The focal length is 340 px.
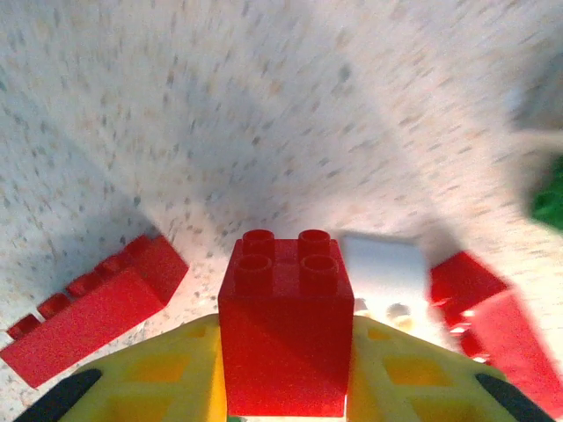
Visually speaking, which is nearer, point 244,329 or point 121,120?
point 244,329

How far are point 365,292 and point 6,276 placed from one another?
0.501 feet

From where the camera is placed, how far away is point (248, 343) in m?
0.08

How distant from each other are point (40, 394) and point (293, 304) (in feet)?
0.53

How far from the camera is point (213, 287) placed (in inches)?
5.85

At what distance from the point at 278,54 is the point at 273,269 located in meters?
0.08

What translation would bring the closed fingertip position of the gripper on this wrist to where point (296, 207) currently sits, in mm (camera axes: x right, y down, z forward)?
(5, -36, 46)

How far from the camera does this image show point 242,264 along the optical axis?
0.279 ft

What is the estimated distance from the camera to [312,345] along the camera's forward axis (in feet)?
0.27

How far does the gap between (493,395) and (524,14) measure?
0.13 metres

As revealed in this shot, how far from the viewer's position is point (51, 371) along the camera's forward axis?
0.12 metres

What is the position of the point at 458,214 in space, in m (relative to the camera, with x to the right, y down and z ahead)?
(0.073, 0.002, 0.139)

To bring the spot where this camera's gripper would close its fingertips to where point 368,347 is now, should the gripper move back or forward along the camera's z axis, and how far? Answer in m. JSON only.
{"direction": "back", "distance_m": 0.020}

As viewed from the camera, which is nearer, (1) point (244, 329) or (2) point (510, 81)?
(1) point (244, 329)

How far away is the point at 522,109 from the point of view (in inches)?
5.04

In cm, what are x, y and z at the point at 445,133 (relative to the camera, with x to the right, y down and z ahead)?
(6.3, -3.0, 13.1)

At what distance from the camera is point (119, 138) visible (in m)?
0.13

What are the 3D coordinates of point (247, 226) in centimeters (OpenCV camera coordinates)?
(-1.4, 0.7, 14.1)

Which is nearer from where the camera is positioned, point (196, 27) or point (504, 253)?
point (196, 27)

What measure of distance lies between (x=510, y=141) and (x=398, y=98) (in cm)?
4.8

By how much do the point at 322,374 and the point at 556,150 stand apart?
0.412 feet

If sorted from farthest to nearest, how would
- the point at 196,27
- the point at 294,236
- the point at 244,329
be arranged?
the point at 294,236 > the point at 196,27 > the point at 244,329

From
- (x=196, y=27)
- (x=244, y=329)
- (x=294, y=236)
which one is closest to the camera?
(x=244, y=329)

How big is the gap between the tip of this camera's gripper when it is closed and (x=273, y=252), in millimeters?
23

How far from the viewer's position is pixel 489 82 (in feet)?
0.41

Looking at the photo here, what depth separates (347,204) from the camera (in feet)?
0.45

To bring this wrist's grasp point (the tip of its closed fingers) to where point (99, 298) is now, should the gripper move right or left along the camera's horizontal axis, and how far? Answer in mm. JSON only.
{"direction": "left", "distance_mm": 63}
